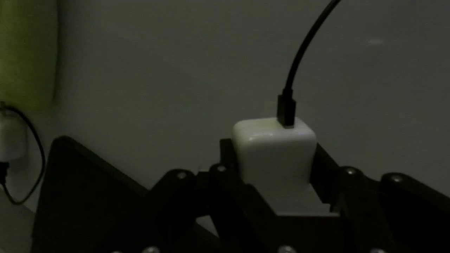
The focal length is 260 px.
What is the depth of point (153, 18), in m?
0.220
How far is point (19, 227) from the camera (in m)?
0.356
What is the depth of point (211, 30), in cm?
20.6
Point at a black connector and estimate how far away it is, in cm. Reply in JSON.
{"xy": [286, 103], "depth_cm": 14.8}
